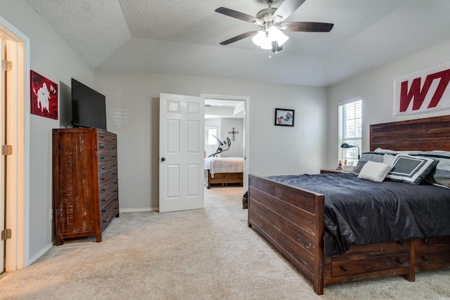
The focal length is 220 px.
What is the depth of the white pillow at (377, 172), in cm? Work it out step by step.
Opposite edges: (357, 177), (392, 166)
Physical size ≈ 41.8 cm
Apparent size = √((392 - 357)² + (177 - 166)²) = 37 px
Depth = focal length · physical size / apparent size = 220 · 41.8 / 37 = 248.5 cm
